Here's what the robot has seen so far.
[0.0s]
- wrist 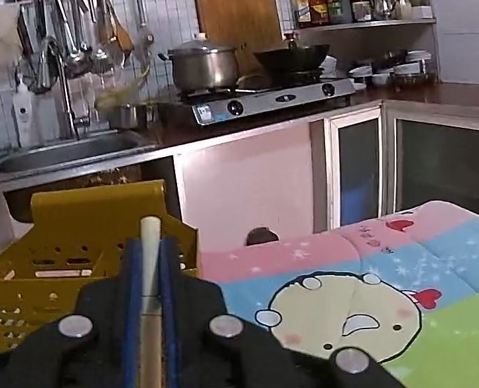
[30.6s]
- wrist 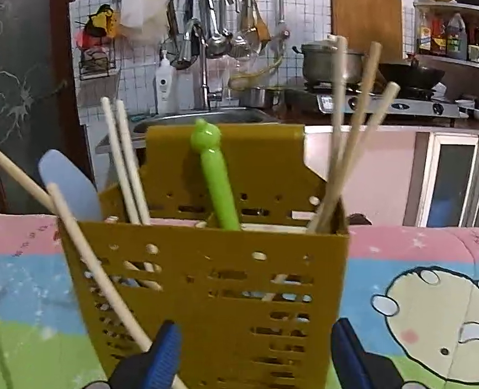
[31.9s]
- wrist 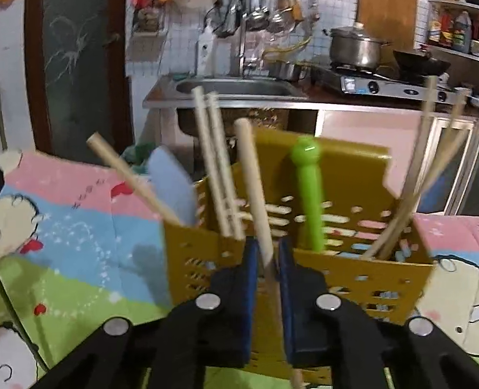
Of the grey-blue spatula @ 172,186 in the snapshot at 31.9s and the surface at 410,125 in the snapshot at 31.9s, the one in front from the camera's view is the grey-blue spatula @ 172,186 in the snapshot at 31.9s.
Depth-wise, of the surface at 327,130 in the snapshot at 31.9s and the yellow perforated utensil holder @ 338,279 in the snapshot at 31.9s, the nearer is the yellow perforated utensil holder @ 338,279 in the snapshot at 31.9s.
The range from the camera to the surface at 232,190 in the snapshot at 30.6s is 22 centimetres.
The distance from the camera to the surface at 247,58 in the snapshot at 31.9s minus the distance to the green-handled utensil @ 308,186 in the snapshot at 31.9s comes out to 118 centimetres.
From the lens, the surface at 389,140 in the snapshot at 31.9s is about 119 centimetres away.
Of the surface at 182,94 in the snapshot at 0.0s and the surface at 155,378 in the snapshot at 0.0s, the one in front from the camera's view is the surface at 155,378 in the snapshot at 0.0s.
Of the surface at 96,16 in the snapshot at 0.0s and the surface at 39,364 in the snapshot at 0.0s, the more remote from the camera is the surface at 96,16 in the snapshot at 0.0s.
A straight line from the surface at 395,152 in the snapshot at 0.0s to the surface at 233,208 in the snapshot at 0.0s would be 72 centimetres long.
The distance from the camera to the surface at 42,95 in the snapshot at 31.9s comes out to 136 centimetres.
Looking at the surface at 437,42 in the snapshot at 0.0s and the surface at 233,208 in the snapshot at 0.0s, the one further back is the surface at 437,42 in the snapshot at 0.0s.
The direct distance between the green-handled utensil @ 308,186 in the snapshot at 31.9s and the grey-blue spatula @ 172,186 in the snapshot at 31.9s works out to 9 centimetres.
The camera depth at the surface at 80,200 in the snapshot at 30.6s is 19 centimetres.
